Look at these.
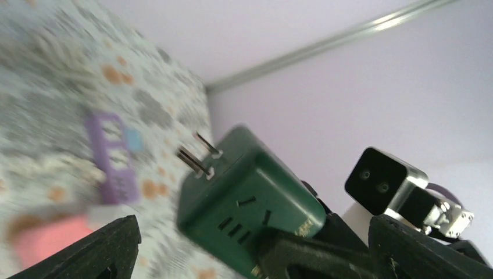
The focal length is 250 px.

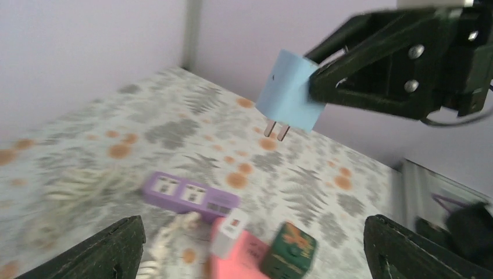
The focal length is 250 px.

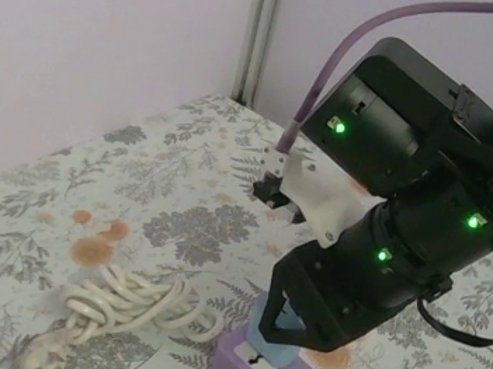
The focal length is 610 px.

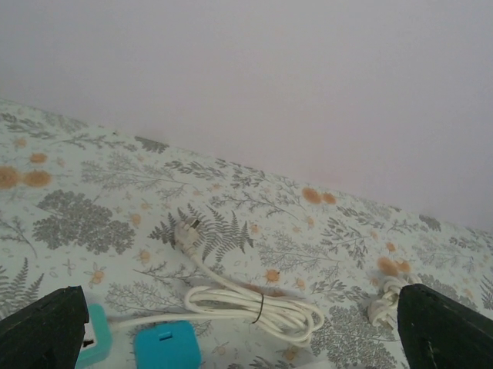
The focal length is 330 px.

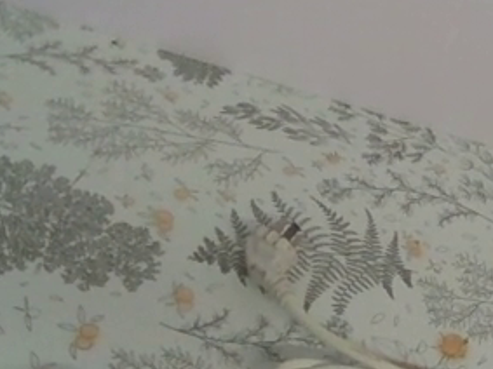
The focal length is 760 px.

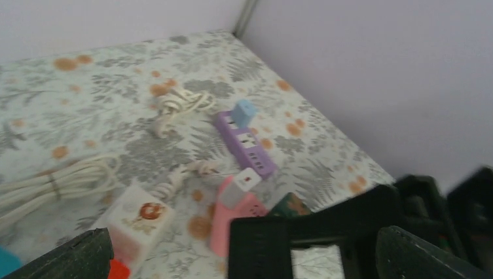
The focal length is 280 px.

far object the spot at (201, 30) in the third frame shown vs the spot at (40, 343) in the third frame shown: The spot at (201, 30) in the third frame shown.
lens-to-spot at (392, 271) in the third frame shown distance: 13.9 inches.
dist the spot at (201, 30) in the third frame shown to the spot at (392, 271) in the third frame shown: 21.1 inches.
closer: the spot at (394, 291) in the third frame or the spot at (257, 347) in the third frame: The spot at (394, 291) in the third frame.
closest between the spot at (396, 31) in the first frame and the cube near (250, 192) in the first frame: The cube near (250, 192) in the first frame.
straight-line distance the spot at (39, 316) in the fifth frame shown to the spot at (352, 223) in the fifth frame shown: 8.8 inches.
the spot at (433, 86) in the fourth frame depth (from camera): 20.1 inches.
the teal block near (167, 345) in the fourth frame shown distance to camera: 13.7 inches.
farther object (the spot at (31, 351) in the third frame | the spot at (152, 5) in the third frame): The spot at (152, 5) in the third frame.
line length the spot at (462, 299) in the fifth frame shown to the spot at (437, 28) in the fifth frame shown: 8.2 inches.
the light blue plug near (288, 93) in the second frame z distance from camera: 6.1 inches.
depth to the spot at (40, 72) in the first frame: 14.5 inches.
